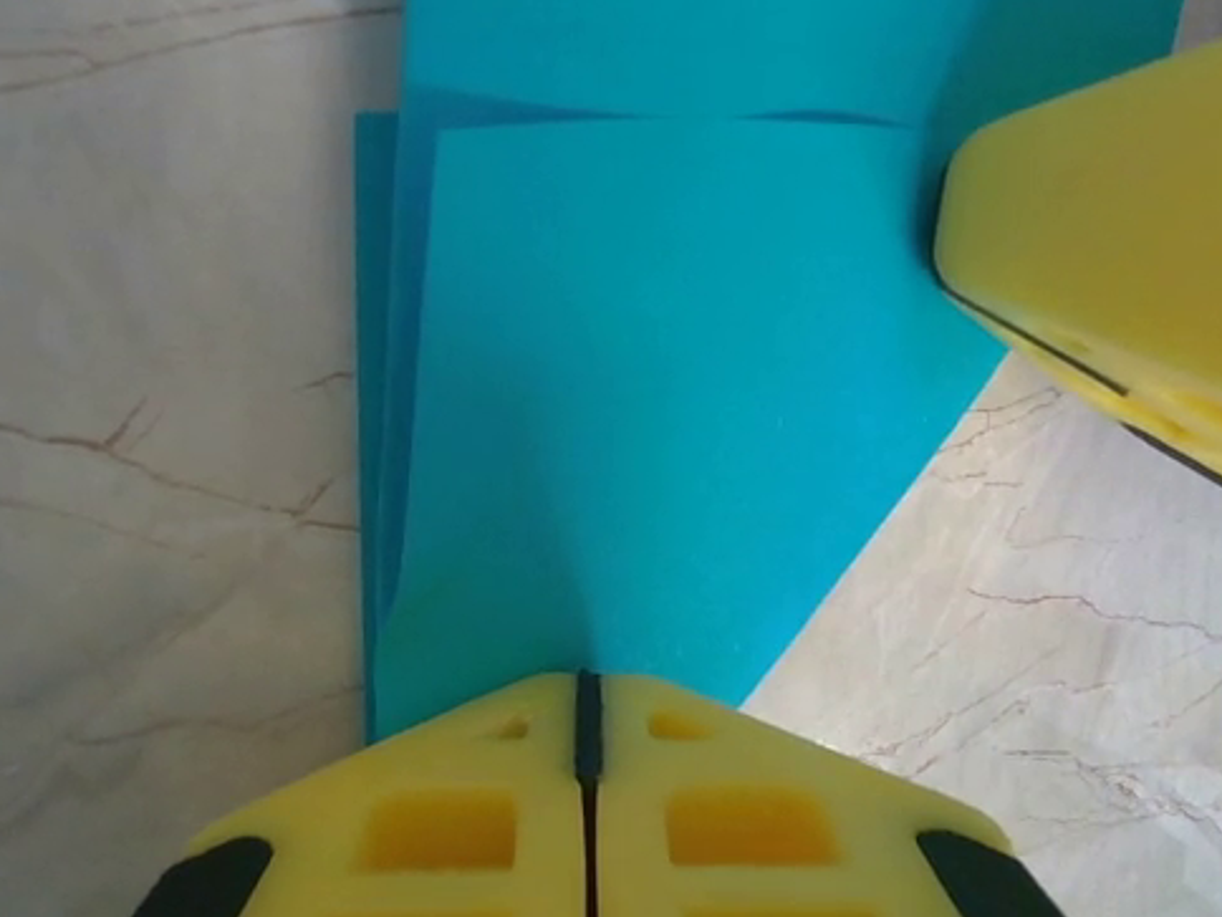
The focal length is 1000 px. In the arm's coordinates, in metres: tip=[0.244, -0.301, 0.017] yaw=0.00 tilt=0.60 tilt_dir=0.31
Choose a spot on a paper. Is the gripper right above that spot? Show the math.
Paper: at (720, 125)
Where the gripper would land: (575, 718)
Error right in the picture ~ 0.014 m
Error up in the picture ~ 0.054 m
Picture right, in the arm's axes = (cos(yaw), sin(yaw)) = (cos(0.00), sin(0.00)) = (1.000, 0.000)
Picture up, in the arm's axes = (-sin(yaw), cos(yaw)) = (0.000, 1.000)
Move = error right * picture right + error up * picture up = 0.014 * (1.000, 0.000) + 0.054 * (0.000, 1.000) = (0.014, 0.054) m
Goal = tip + move = (0.244, -0.301) + (0.014, 0.054) = (0.258, -0.247) m
Length of the move = sqrt(0.014**2 + 0.054**2) = 0.056 m
Lined up (within 0.02 m)? 0.056 >= 0.02, so no
